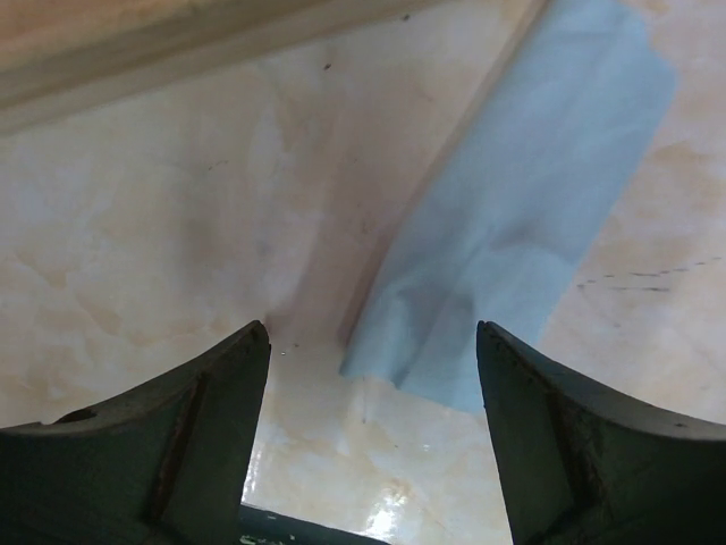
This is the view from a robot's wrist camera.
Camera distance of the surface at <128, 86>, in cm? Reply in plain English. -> It's about 13.0 centimeters away.
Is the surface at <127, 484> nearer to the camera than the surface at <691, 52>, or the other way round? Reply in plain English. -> I'd say the surface at <127, 484>.
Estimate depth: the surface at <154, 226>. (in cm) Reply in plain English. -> I'd estimate 14.2 centimeters.
